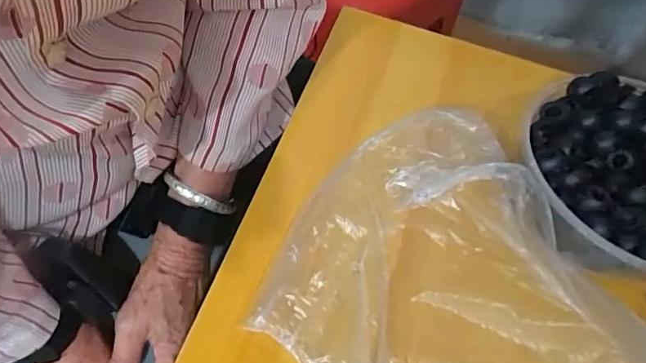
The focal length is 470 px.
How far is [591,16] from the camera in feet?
3.624

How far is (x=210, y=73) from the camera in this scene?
310 millimetres

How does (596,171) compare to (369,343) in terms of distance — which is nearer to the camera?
(369,343)

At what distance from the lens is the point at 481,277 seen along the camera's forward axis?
30.5 cm

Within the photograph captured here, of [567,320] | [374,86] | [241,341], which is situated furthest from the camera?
[374,86]

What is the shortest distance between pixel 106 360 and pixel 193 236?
4.19 inches

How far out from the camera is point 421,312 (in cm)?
29.4

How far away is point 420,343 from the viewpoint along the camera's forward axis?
0.284m

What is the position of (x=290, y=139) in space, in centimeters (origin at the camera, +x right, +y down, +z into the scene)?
(-2.6, -3.1, 34.5)

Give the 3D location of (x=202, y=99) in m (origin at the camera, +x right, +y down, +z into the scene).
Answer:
(-0.085, -0.056, 0.313)

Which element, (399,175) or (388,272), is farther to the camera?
(399,175)

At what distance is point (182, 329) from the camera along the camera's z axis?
0.316 m

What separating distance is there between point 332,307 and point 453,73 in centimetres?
23.3

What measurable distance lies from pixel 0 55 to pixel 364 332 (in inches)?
9.26

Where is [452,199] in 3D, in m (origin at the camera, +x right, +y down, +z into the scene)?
(0.081, 0.011, 0.324)

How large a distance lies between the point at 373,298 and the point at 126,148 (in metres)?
0.181

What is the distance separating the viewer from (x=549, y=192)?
293mm

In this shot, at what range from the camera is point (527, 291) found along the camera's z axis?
0.301 metres

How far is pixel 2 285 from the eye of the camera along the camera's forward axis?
24.2 centimetres

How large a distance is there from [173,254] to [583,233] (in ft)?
0.838

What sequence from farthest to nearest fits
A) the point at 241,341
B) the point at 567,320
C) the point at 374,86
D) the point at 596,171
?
the point at 374,86
the point at 596,171
the point at 567,320
the point at 241,341

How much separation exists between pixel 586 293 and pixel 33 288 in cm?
32.2

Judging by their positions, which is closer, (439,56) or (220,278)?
(220,278)
